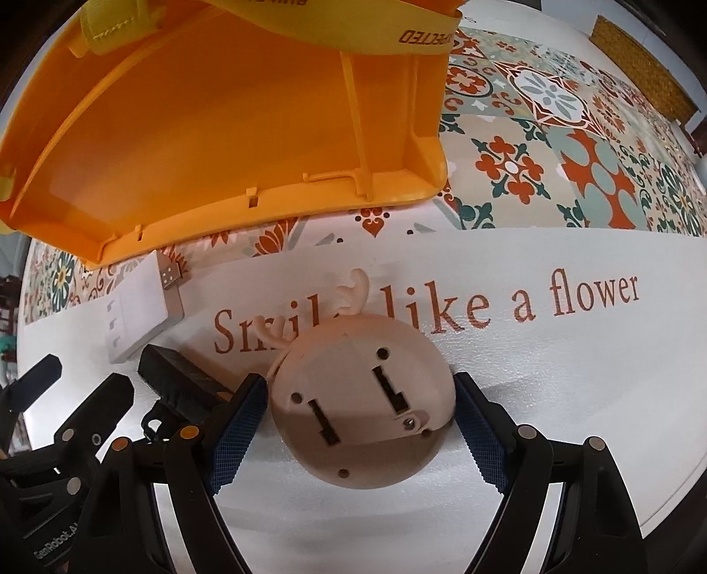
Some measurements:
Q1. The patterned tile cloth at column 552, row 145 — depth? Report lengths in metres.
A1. Approximately 0.136 m

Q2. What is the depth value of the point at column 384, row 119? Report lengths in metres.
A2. Approximately 0.086 m

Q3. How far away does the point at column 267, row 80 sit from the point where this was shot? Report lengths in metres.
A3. Approximately 0.062 m

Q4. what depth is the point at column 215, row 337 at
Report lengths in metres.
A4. Approximately 0.137 m

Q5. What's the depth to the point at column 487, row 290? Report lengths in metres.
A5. Approximately 0.125 m

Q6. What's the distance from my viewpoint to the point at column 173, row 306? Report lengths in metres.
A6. Approximately 0.134 m

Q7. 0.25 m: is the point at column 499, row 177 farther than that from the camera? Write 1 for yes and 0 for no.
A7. 0

